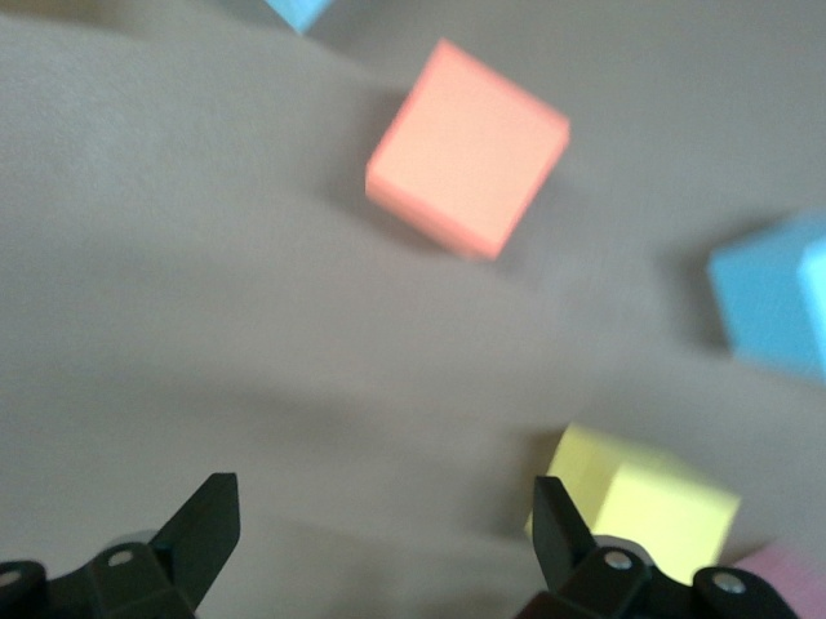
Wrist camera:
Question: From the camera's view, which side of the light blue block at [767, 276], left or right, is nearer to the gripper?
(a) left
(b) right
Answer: a

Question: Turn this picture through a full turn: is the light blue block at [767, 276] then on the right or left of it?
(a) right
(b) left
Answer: a

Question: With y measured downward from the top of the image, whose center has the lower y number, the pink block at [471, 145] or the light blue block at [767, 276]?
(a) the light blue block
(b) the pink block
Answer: b

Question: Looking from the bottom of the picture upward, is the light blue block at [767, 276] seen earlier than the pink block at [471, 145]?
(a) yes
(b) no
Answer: a

